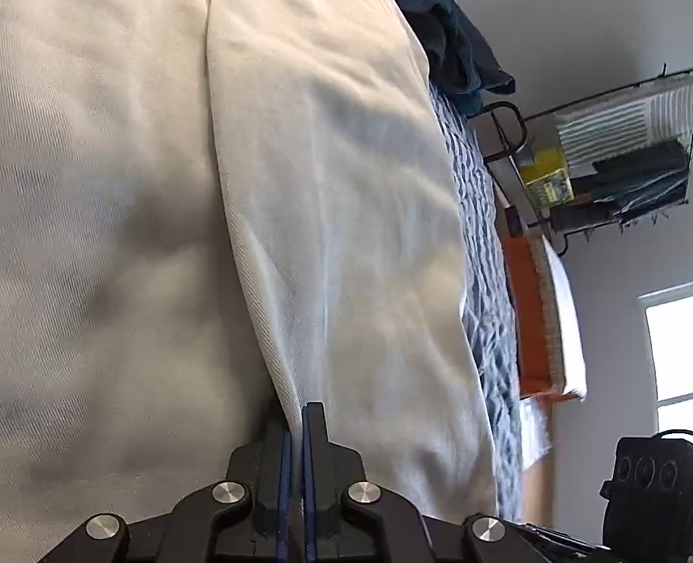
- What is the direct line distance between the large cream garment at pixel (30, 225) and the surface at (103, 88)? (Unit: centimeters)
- 4.7 centimeters
